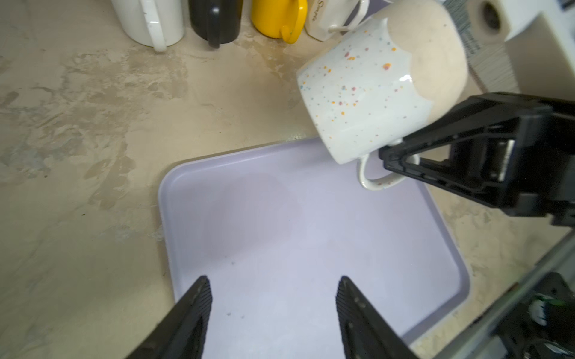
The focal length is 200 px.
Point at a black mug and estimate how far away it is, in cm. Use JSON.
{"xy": [214, 15], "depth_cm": 24.9}
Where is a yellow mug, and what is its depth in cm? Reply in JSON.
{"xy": [278, 16], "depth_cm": 31.8}
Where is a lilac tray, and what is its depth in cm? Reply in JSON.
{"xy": [272, 220], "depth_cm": 25.3}
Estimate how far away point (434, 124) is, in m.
0.16
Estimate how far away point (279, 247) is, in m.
0.24
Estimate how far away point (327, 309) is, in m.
0.24
